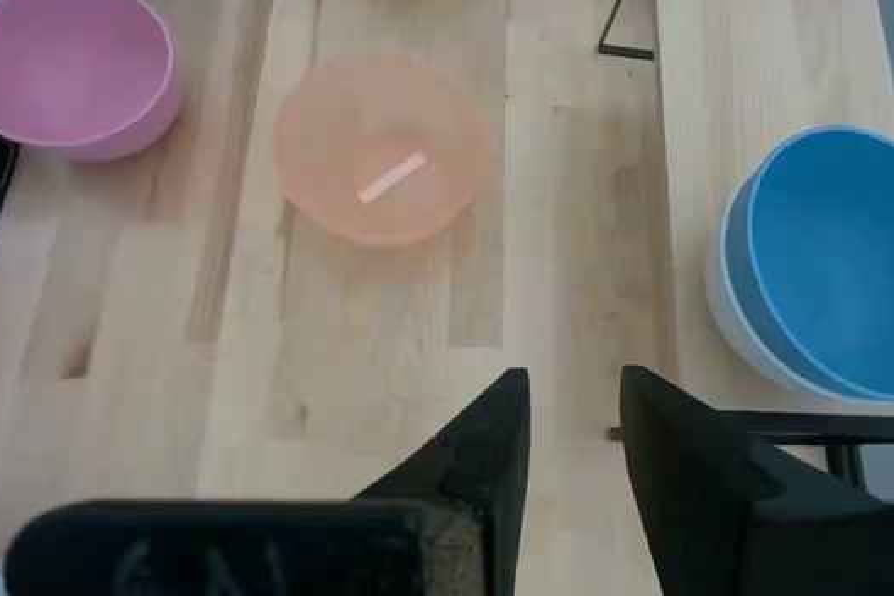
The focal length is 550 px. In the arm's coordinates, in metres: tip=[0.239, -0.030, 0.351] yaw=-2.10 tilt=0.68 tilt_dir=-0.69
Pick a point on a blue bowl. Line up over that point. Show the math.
Blue bowl: at (860, 273)
Spot straight below the gripper: (473, 448)
Offset right in the image: about 0.226 m
Offset up in the image: about 0.100 m
Image right, in the arm's axes = (cos(yaw), sin(yaw)) = (cos(-2.10), sin(-2.10)) = (-0.505, -0.863)
Image up, in the arm's axes = (-sin(yaw), cos(yaw)) = (0.863, -0.505)
Move = offset right * image right + offset up * image up = 0.226 * (-0.505, -0.863) + 0.100 * (0.863, -0.505) = (-0.028, -0.246) m
New position = tip + move = (0.239, -0.030) + (-0.028, -0.246) = (0.211, -0.276) m
Length of the move = sqrt((-0.028)^2 + (-0.246)^2) = 0.248 m
Lined up before moving (within 0.02 m)? 0.248 >= 0.02, so no
